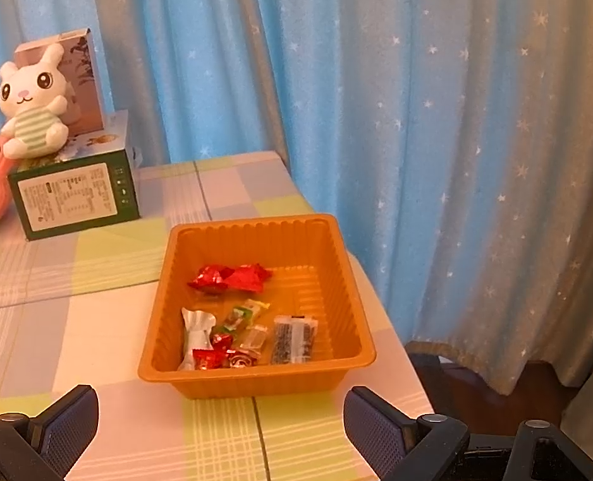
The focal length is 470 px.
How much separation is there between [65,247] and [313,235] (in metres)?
0.394

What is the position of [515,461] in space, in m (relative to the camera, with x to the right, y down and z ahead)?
(0.041, 0.038, 0.072)

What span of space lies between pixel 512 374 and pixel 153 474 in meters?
1.212

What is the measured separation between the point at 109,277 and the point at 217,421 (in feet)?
0.980

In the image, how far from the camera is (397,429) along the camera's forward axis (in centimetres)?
9.4

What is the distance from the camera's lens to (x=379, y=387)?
459 millimetres

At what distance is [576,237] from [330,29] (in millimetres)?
742

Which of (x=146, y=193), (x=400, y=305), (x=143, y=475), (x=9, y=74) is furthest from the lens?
(x=400, y=305)

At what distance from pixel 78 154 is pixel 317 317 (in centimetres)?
45.2

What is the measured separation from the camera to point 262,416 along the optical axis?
16.99 inches

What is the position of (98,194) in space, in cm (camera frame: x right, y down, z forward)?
(-31.4, -7.8, 71.2)

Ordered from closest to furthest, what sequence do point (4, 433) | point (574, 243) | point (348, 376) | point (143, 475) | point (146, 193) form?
point (4, 433) → point (143, 475) → point (348, 376) → point (146, 193) → point (574, 243)

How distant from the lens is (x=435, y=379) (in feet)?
4.642

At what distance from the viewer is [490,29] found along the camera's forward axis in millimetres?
865

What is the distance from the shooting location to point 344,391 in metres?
0.454

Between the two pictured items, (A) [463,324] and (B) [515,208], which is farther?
(A) [463,324]

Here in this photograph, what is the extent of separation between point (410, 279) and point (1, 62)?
1.190m

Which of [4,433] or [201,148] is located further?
[201,148]

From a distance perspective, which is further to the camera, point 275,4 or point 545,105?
point 545,105

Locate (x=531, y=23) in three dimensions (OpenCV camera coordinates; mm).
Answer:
(525, -473, 860)

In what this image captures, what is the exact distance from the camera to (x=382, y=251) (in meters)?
1.152

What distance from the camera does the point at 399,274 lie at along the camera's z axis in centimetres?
123.8

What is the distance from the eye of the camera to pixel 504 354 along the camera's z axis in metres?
1.286
